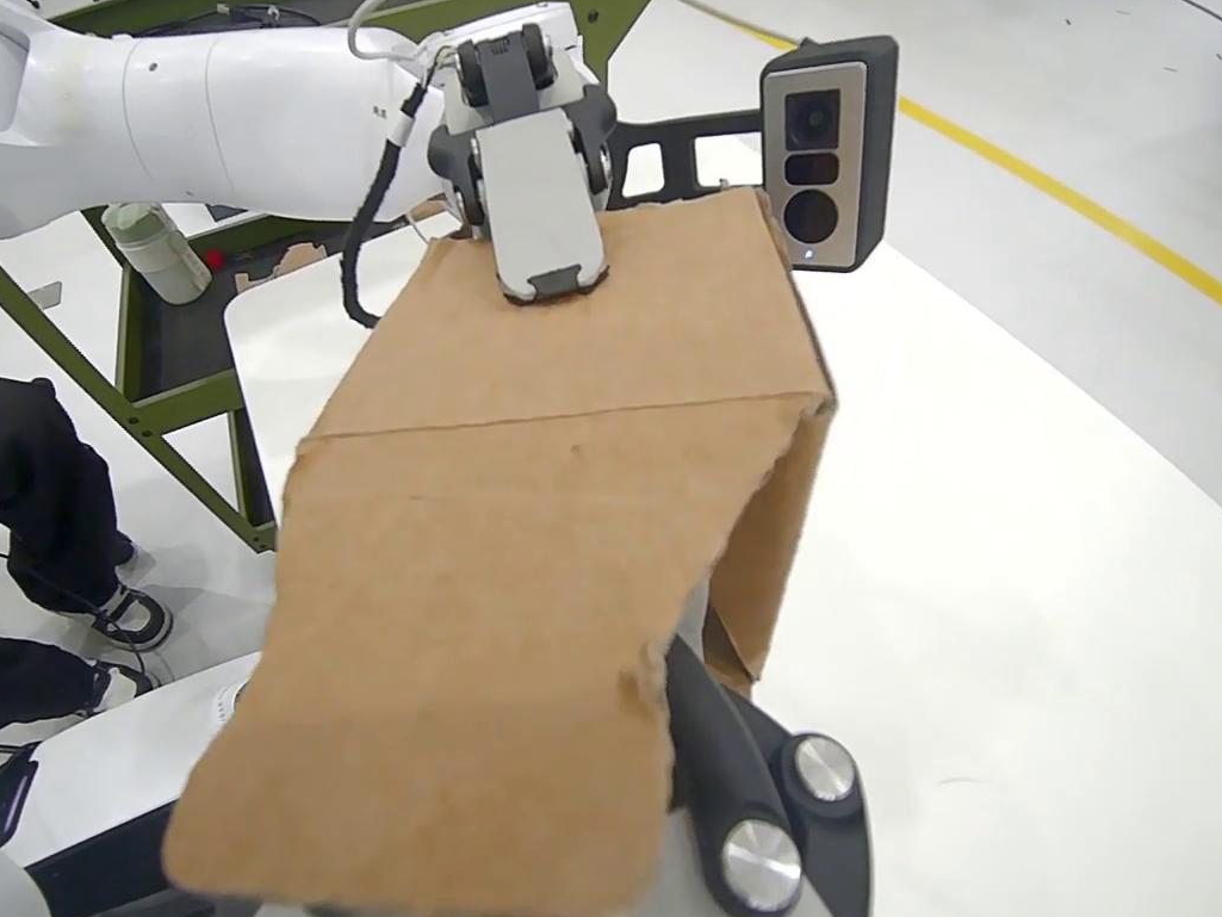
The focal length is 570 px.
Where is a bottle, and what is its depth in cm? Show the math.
Location: (162, 251)
Edges: (132, 268), (180, 232)
Size in pixels = √((180 − 132)² + (268 − 232)²) = 60 px
Physical size ≈ 7.6 cm
Depth = focal length × physical size / size in pixels = 570 × 7.6 / 60 = 72.2 cm
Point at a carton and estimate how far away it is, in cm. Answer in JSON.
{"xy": [540, 484], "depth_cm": 7.2}
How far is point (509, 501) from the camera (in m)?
0.070
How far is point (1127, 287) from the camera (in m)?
1.426
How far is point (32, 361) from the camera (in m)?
1.479
